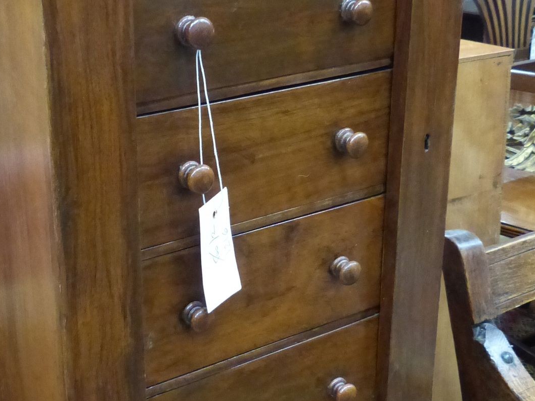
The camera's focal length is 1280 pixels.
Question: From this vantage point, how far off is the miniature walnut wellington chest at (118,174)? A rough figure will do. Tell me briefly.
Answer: About 75 cm from the camera.

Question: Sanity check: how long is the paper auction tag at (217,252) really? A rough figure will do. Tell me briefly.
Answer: 7 cm, roughly.

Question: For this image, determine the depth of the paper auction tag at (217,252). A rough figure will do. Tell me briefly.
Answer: About 81 cm from the camera.

